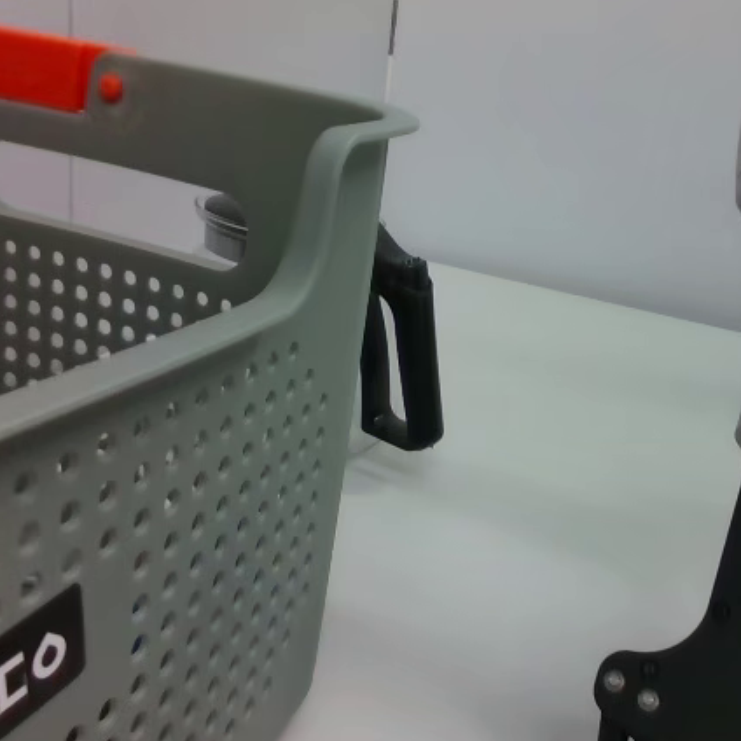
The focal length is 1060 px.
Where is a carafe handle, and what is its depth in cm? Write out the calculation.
Location: (408, 364)
Opposite edges: (397, 245), (403, 449)
Span in the image = √((403 - 397)² + (449 - 245)²) = 204 px
True span ≈ 9.8 cm
Distance = focal length × true span / span in the image = 1060 × 9.8 / 204 = 50.9 cm
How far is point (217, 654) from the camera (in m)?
0.272
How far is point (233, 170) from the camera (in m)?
0.343
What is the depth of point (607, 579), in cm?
45.8
